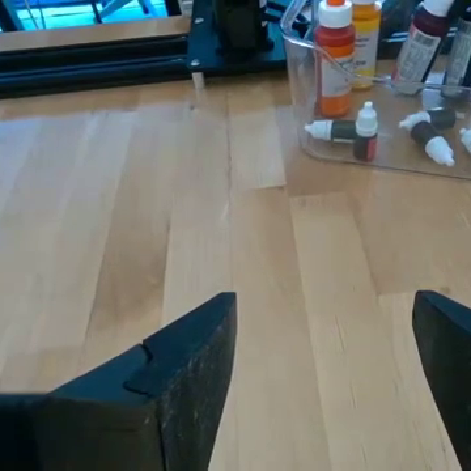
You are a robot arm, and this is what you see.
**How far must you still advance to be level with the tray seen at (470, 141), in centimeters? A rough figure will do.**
23 cm along the approach axis.

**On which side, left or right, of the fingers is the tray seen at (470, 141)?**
I'm going with right.

